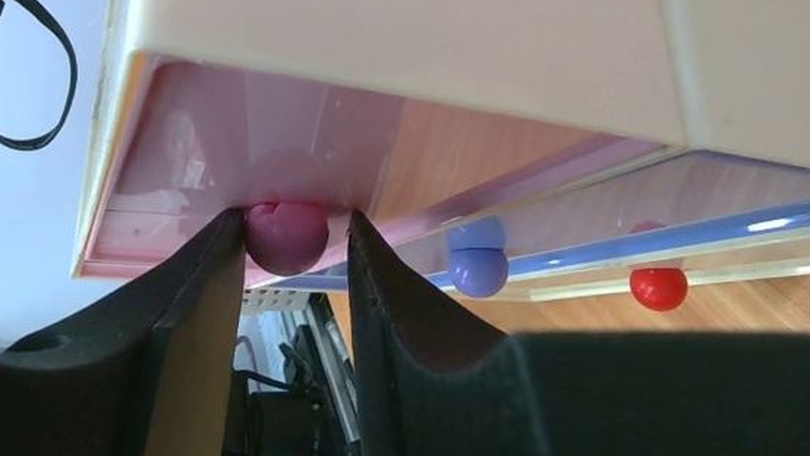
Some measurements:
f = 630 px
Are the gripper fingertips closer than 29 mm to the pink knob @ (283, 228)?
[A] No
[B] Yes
B
